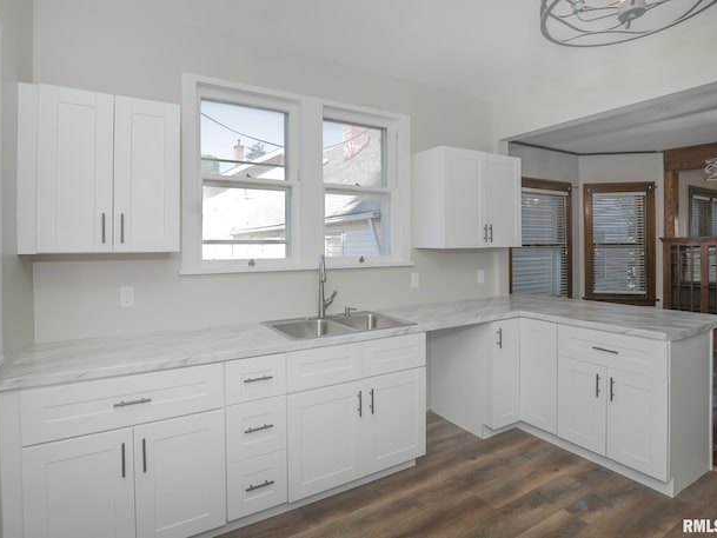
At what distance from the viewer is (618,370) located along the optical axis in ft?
8.08

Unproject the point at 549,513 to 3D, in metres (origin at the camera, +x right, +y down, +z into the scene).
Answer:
(0.98, 1.26, 2.16)

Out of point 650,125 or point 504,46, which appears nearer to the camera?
point 504,46

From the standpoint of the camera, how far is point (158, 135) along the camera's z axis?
2.11m

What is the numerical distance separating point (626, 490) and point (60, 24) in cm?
394

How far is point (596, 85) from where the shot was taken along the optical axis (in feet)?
9.92

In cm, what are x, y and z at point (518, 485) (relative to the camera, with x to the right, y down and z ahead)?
(92, 125, 242)

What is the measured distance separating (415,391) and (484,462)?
692mm

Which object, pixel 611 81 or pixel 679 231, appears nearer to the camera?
pixel 611 81

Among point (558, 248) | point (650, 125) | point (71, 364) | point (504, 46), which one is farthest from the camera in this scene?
point (558, 248)

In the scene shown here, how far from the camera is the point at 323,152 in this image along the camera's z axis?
2.99 m

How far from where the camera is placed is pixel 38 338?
7.02 ft

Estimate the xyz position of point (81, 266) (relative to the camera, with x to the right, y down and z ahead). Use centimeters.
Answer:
(-146, -1, 224)

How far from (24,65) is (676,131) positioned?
18.0 feet

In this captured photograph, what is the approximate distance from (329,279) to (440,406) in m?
1.43

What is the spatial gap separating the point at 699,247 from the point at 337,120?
482cm

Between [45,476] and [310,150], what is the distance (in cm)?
223

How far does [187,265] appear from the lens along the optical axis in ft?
8.21

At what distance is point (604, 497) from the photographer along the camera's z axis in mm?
2291

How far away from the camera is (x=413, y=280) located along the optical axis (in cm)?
340

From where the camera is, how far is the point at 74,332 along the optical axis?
7.28ft

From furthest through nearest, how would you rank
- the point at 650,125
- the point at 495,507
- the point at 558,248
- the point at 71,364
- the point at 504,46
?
1. the point at 558,248
2. the point at 650,125
3. the point at 504,46
4. the point at 495,507
5. the point at 71,364
